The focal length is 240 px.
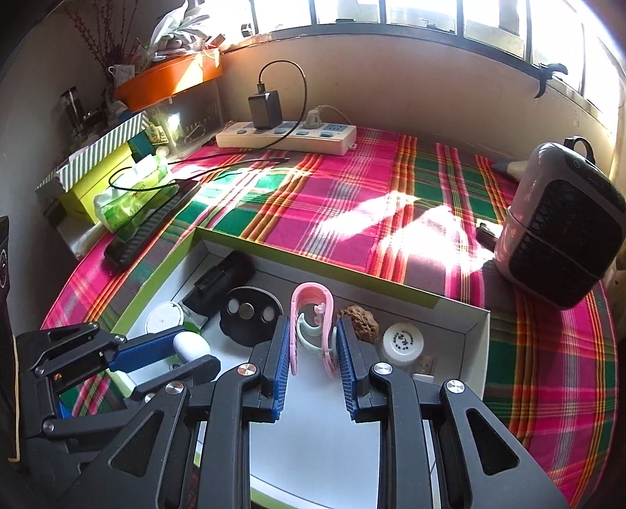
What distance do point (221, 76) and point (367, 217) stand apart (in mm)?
525

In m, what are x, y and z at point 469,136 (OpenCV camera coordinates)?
(0.297, -0.237, 0.333)

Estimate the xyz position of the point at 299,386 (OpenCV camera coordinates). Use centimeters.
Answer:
(-0.7, 7.9, 14.0)

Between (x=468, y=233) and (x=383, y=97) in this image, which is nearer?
(x=468, y=233)

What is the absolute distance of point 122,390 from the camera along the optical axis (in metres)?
0.104

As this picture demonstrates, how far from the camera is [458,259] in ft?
0.630

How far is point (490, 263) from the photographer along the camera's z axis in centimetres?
18.4

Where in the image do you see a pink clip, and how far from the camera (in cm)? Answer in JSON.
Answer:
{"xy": [314, 299], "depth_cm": 12.9}

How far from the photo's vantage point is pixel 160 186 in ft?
0.929

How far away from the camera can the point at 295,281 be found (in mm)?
187

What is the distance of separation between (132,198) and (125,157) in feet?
0.512

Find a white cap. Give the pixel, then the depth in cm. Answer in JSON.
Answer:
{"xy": [403, 343], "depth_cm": 13.2}

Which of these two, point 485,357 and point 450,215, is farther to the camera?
point 450,215

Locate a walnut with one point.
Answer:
[357,317]

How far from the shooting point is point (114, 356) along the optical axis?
3.74 inches

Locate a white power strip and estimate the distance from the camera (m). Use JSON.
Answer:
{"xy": [285, 137], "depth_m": 0.338}

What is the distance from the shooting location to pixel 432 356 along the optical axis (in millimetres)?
140

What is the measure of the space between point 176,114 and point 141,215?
0.884 feet

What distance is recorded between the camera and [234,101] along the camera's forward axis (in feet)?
1.568

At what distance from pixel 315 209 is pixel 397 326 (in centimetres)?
15.2

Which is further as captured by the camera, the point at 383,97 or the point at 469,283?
the point at 383,97
